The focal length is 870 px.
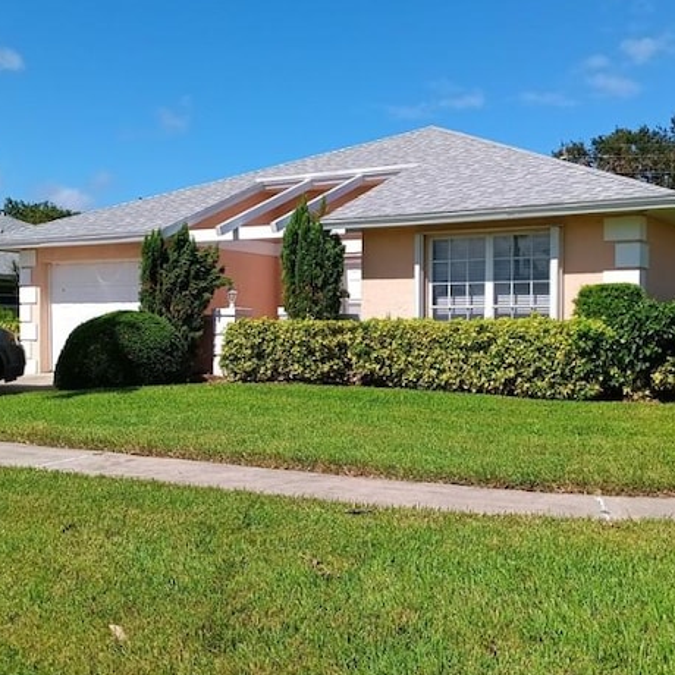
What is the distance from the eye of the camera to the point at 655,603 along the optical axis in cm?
413

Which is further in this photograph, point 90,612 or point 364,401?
point 364,401

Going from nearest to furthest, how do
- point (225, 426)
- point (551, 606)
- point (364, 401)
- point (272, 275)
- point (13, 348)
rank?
1. point (551, 606)
2. point (225, 426)
3. point (364, 401)
4. point (13, 348)
5. point (272, 275)

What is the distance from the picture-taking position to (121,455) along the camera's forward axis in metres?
8.65

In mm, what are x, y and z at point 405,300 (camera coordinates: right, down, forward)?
(1223, -672, 15591)

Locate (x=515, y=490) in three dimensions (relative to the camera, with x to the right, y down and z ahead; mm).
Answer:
(1428, 1228, 6965)

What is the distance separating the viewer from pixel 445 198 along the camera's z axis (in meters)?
15.3

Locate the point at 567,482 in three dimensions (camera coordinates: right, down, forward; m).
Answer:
(1.86, 1.17, 7.04)

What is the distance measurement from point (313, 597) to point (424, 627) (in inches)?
24.9

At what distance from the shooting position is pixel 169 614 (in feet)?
13.4

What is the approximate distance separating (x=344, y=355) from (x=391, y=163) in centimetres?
681

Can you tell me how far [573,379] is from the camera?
40.6 feet

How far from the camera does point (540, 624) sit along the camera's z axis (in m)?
3.90

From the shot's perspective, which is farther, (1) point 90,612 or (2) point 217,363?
(2) point 217,363

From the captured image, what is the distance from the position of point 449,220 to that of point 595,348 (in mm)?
3470

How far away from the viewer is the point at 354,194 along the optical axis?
19734mm

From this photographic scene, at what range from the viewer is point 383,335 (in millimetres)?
13874

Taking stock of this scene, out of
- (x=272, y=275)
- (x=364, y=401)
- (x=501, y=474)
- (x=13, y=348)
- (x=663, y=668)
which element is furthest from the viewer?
(x=272, y=275)

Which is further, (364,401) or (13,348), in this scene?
(13,348)

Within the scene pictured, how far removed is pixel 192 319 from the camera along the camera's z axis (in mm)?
15956

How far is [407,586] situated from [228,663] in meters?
1.18

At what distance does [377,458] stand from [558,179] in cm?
907

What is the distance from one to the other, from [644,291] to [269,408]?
636 cm
